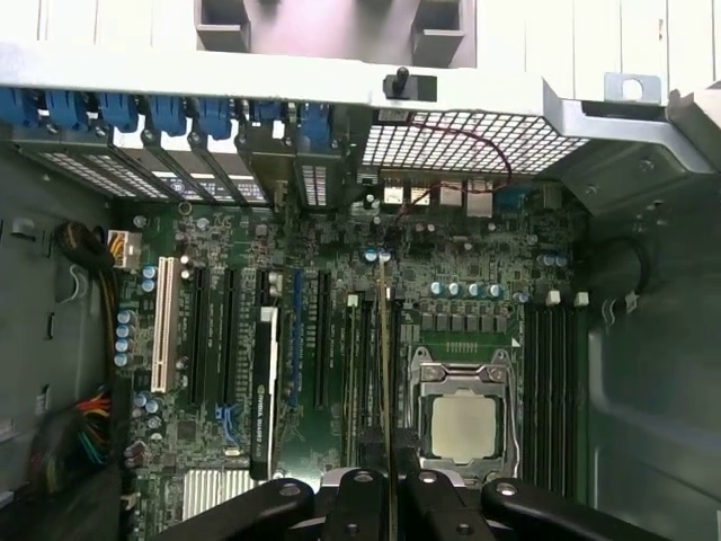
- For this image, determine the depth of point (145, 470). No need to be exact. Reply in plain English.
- The depth of point (145, 470) is 286 mm.
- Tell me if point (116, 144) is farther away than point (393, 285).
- no
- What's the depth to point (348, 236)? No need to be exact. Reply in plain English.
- Looking through the camera, point (348, 236) is about 307 mm away.
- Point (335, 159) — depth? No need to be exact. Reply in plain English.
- Point (335, 159) lies at roughly 201 mm from the camera.
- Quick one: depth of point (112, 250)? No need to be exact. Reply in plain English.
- Point (112, 250) appears at a camera distance of 262 mm.
